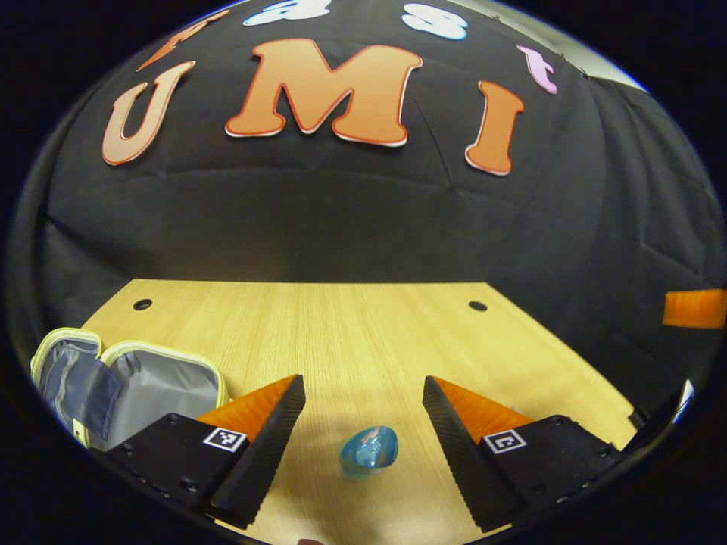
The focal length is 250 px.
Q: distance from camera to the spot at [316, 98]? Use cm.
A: 35
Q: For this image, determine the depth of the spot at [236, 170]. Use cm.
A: 41
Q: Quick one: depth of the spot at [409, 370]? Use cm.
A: 35
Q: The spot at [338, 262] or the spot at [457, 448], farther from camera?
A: spot at [338, 262]
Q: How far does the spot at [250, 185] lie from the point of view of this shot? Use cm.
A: 44
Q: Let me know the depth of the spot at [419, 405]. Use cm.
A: 28
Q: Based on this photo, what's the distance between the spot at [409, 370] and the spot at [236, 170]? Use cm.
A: 54
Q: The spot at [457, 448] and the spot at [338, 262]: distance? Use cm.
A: 53
